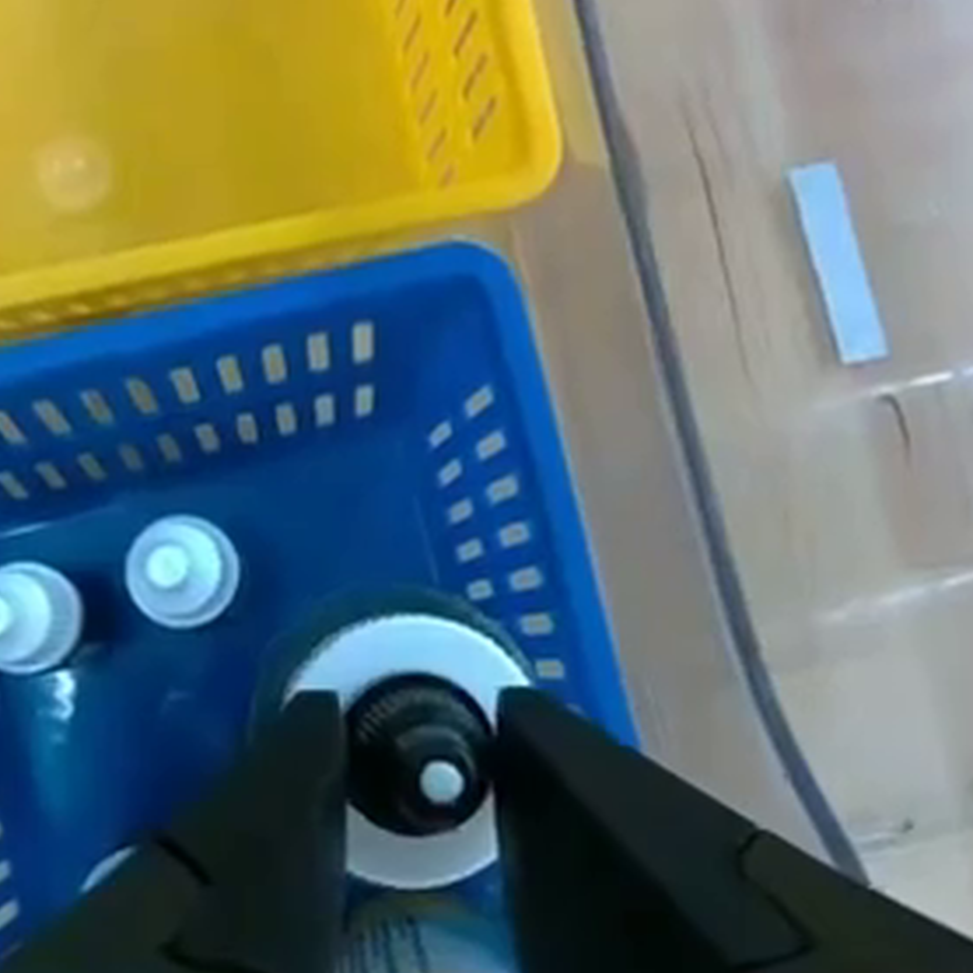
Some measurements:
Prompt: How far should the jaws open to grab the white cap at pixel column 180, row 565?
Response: 17 mm

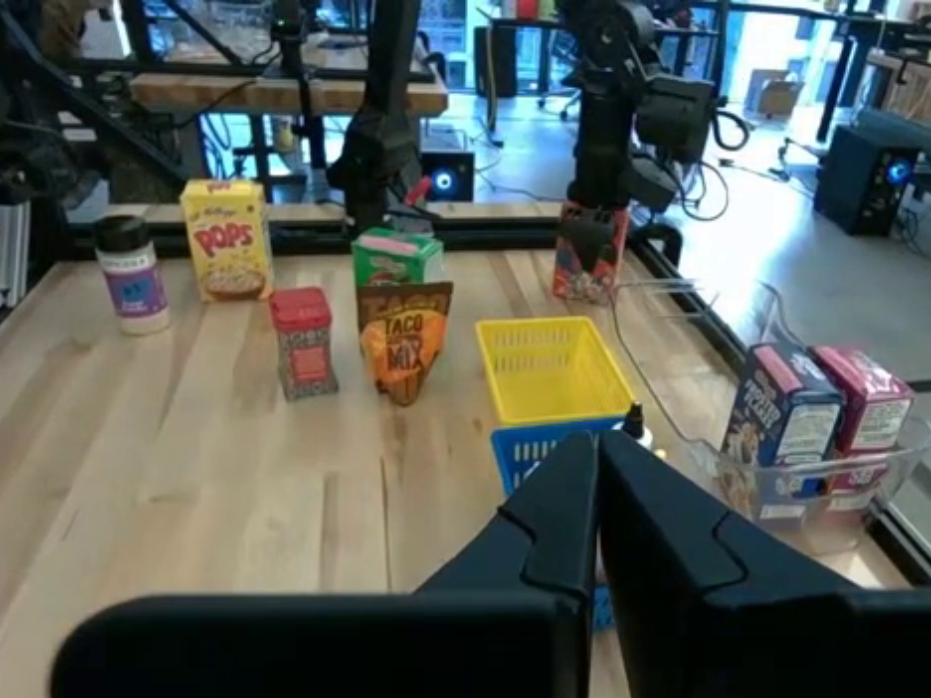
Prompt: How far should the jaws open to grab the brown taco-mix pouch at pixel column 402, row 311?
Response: 68 mm

